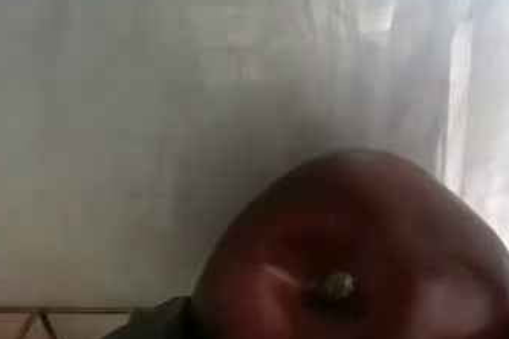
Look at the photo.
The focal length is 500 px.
- the dark red apple at pixel (346, 248) sideways distance from gripper: 0.4 cm left
- distance from camera to the dark red apple at pixel (346, 248): 8.6 cm
